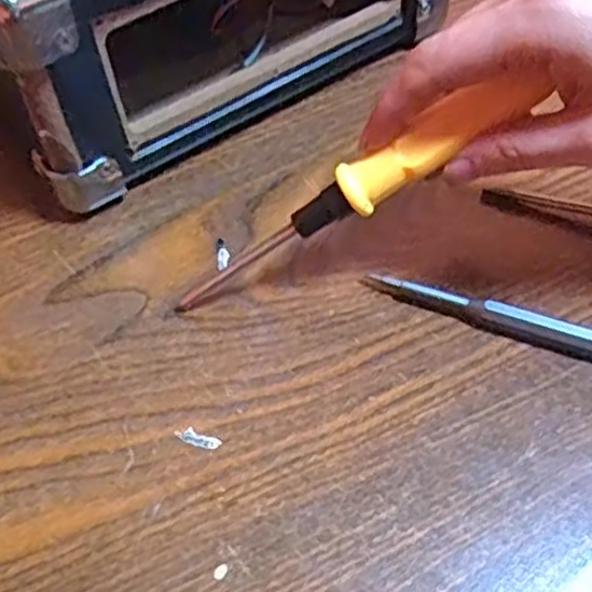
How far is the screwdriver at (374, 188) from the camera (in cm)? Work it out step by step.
Edges: (174, 309), (539, 73)
Physical size across the view: about 15.4 cm
Size in pixels = sqrt((539 - 174)^2 + (309 - 73)^2) = 435 px
Focal length: about 760 px
Distance from the camera = focal length * physical size / size in pixels = 760 * 15.4 / 435 = 26.9 cm
